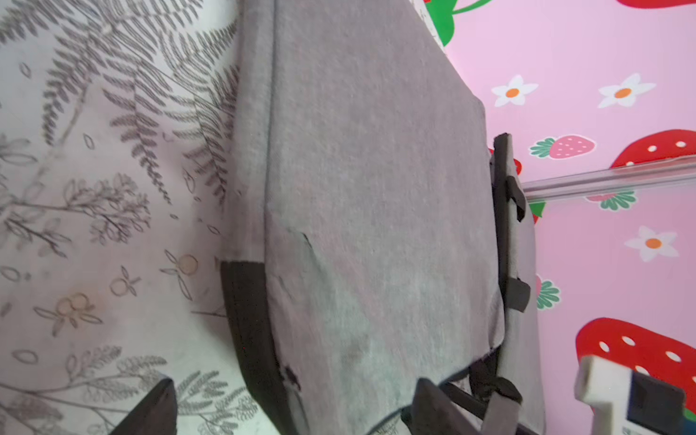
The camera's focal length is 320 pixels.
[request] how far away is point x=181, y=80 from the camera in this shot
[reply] ~5.1 inches
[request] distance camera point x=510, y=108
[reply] ~23.6 inches
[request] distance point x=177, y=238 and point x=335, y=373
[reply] ~3.5 inches
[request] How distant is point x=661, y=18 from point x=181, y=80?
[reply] ~23.4 inches
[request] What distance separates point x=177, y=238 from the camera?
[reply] ~4.8 inches
